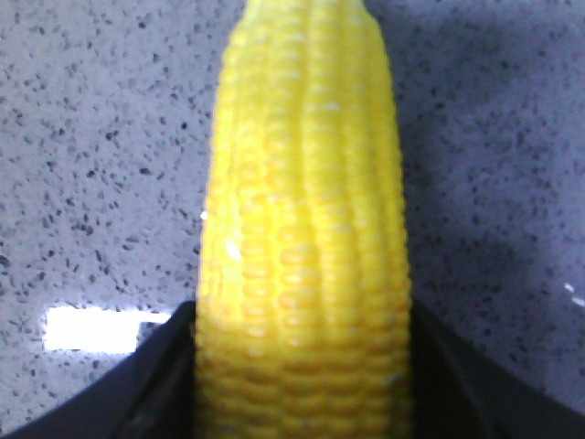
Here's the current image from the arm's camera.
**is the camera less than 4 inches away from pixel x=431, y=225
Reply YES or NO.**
NO

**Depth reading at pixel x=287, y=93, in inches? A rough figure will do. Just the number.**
3

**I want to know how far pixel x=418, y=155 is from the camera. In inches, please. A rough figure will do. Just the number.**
5

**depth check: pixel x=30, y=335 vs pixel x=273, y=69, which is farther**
pixel x=30, y=335

